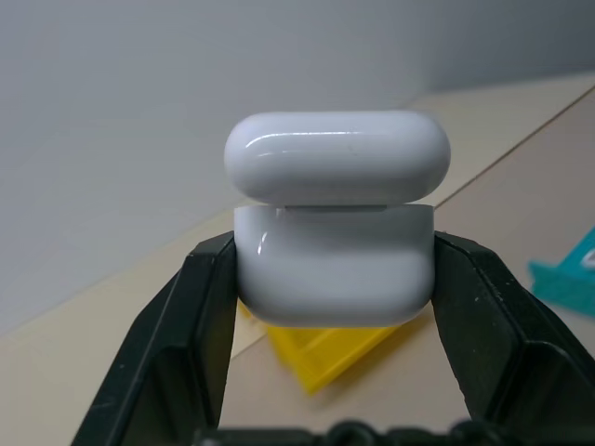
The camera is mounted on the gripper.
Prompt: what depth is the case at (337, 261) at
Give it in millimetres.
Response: 85

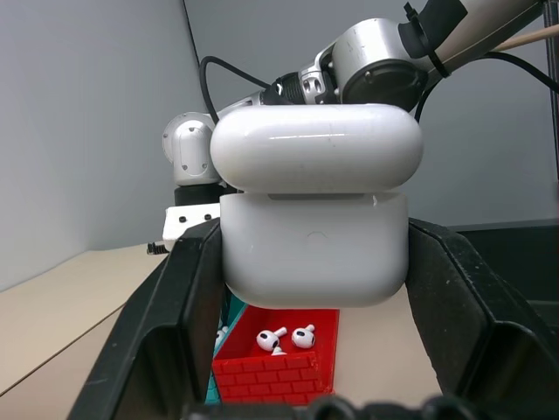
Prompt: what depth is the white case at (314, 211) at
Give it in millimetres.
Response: 87

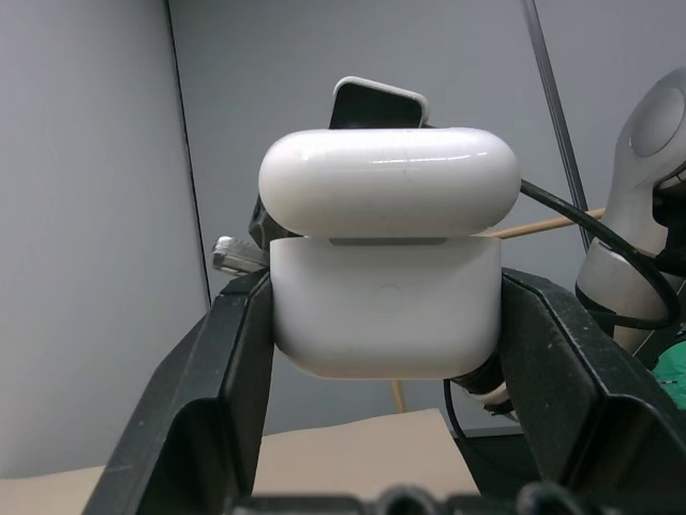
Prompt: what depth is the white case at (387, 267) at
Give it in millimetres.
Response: 87

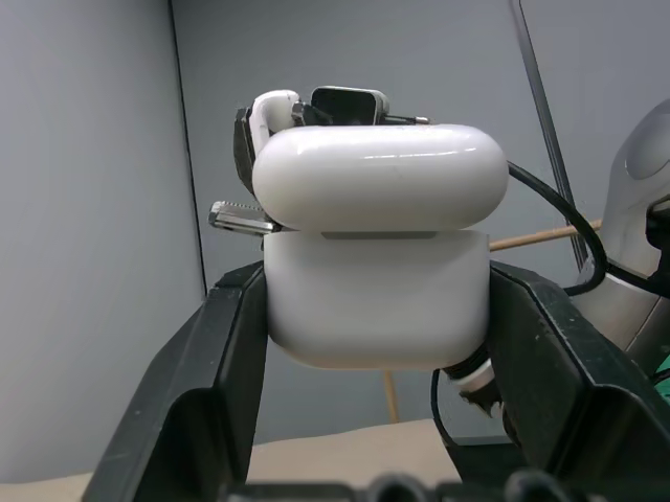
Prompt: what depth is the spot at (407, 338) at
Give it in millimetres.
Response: 88

